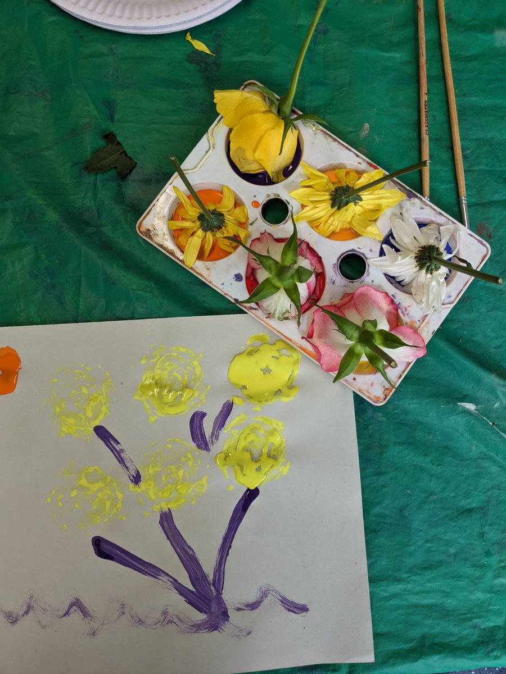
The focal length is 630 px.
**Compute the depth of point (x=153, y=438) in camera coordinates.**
45.8 centimetres

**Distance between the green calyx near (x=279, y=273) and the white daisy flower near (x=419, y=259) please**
9.9 centimetres

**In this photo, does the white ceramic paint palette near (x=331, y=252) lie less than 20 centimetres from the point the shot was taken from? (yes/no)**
no

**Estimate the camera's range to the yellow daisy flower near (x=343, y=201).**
42.9 centimetres

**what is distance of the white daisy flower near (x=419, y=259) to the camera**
43.1 centimetres

